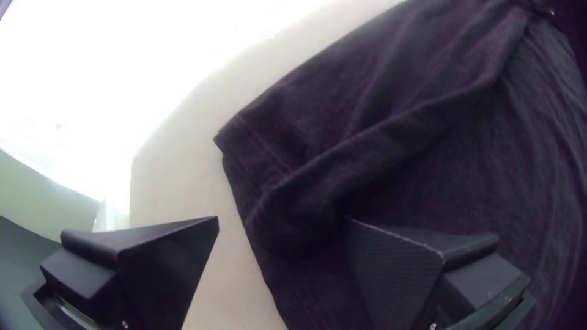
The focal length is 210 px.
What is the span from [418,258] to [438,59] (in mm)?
176

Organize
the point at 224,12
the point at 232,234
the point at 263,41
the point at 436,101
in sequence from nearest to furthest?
the point at 436,101
the point at 232,234
the point at 263,41
the point at 224,12

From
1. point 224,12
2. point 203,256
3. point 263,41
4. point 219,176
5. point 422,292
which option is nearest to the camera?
point 422,292

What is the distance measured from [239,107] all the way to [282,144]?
0.09 meters

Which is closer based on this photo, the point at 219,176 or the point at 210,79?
the point at 219,176

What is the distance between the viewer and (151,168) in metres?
0.28

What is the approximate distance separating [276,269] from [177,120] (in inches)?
10.52

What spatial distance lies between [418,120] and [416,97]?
0.088ft

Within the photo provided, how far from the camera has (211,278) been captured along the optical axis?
159 mm

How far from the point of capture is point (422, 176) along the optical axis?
0.367 feet

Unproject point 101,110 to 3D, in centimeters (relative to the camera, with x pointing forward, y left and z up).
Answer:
(36.7, 43.3, 14.4)

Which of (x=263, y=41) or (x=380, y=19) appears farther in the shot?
(x=263, y=41)

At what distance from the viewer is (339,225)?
114 millimetres

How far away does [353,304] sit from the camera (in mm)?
102

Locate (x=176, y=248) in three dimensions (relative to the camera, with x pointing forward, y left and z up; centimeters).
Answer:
(6.7, 3.8, -2.9)

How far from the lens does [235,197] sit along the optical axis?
17.7 centimetres

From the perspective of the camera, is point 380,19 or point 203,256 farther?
point 380,19

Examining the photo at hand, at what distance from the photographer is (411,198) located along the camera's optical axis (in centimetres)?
11.1

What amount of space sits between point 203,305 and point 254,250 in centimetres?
7.8

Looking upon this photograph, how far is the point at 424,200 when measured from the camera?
0.349 ft

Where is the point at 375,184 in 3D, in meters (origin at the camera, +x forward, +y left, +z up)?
(0.113, -0.056, -0.009)

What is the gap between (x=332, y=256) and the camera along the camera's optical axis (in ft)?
0.38

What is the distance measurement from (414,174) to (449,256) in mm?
89
